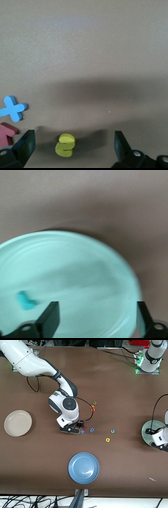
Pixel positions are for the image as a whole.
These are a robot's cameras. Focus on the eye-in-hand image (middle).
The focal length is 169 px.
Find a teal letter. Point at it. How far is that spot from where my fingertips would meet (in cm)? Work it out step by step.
Where the fingertips would meet: pixel (98, 308), depth ~ 16.4 cm
Teal letter: pixel (25, 301), depth ~ 21.3 cm
Forward = object depth - fingertip depth = 21.3 - 16.4 = 4.9 cm
Right of the fingertips ~ -9.5 cm
Down from the fingertips ~ 1.0 cm
Total distance = sqrt(forward**2 + right**2 + down**2) = sqrt(4.9**2 + (-9.5)**2 + 1.0**2) = 10.7 cm
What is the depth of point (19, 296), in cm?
21.1
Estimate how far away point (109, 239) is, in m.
0.21
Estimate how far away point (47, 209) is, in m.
0.19
